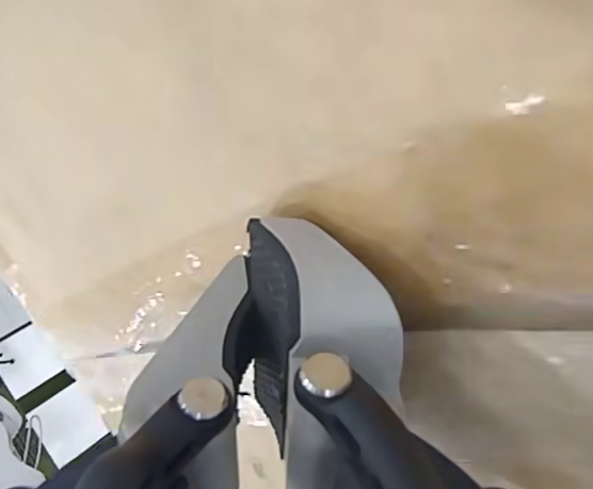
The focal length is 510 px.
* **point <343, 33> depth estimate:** 95 millimetres
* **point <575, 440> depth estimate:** 99 millimetres
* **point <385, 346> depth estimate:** 97 millimetres
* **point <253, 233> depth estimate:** 119 millimetres
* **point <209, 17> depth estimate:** 114 millimetres
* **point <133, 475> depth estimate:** 70 millimetres
